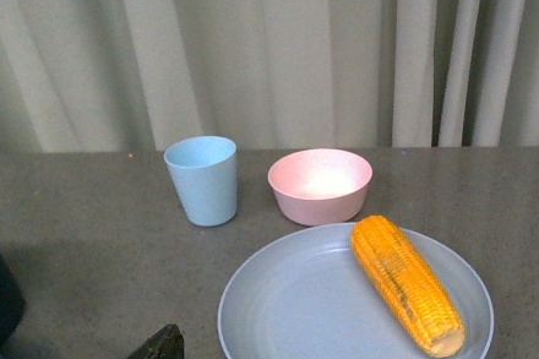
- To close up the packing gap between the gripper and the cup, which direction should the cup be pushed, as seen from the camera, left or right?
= right
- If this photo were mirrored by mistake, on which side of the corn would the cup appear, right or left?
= right
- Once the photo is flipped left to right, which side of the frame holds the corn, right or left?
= left
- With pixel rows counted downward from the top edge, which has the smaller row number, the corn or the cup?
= the cup
